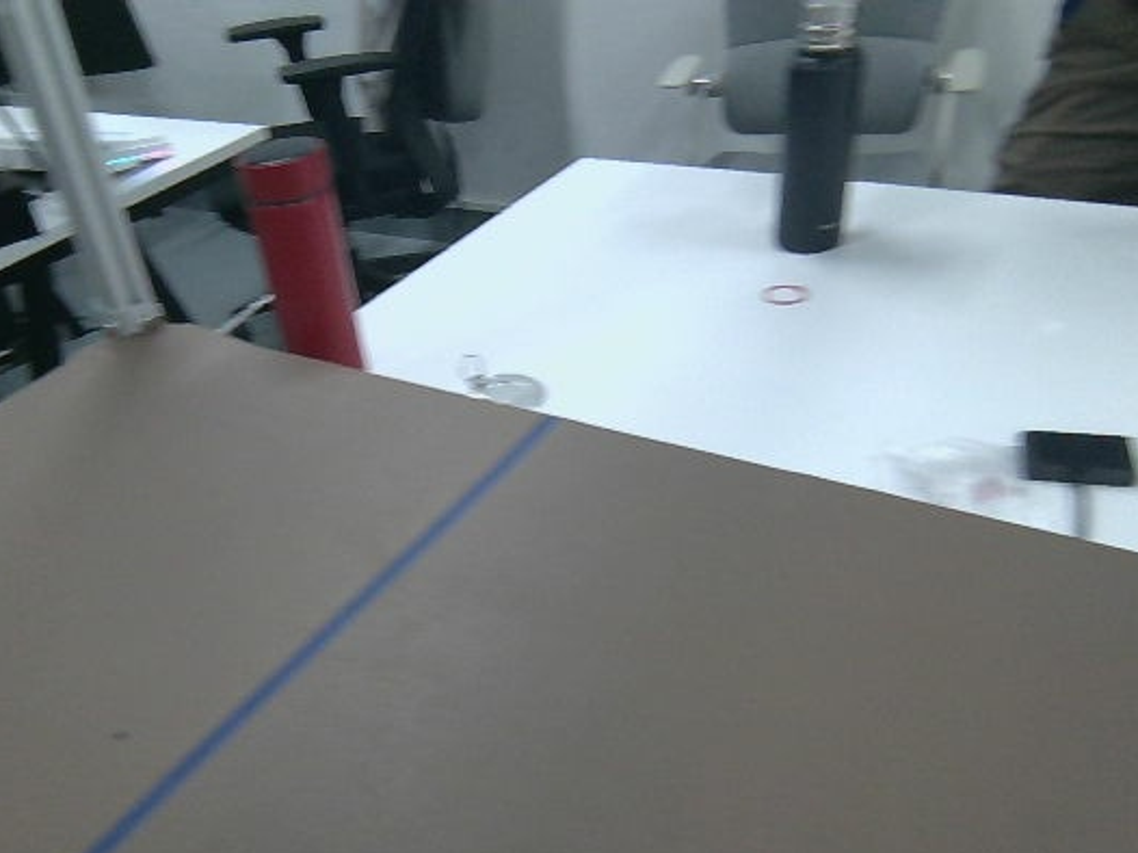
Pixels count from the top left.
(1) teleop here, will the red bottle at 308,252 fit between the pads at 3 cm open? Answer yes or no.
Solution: No
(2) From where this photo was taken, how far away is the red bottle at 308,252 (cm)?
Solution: 71.3 cm
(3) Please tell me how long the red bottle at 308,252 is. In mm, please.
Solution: 156 mm
